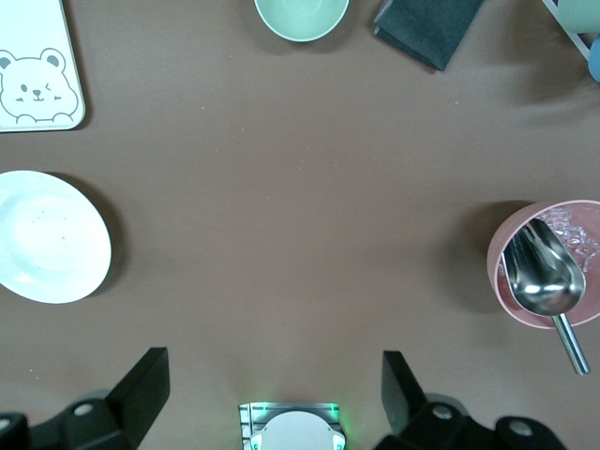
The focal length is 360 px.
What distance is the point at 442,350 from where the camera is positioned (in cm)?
66.1

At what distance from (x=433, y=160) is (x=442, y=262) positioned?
0.174 metres

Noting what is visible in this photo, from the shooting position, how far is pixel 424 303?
63.1 centimetres

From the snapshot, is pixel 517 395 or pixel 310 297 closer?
pixel 310 297

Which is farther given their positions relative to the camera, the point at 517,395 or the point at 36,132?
the point at 517,395

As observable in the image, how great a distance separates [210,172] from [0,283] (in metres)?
0.404

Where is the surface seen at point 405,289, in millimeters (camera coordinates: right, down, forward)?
(177, 108, 623)

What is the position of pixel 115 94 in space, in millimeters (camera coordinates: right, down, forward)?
(-276, -196, 533)

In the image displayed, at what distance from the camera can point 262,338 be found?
2.171ft

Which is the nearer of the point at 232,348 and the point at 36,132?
the point at 36,132

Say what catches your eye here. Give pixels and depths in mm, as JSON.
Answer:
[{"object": "plate", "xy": [47, 248], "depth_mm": 607}]

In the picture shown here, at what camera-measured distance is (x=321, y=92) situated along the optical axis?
52.6 cm

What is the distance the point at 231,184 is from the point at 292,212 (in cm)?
10.6

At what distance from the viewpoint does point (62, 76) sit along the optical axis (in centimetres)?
52.2

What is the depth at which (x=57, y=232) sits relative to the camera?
0.598 meters

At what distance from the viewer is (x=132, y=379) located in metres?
0.123

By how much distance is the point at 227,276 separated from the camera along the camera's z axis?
62.3cm

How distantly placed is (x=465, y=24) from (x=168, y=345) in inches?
27.73
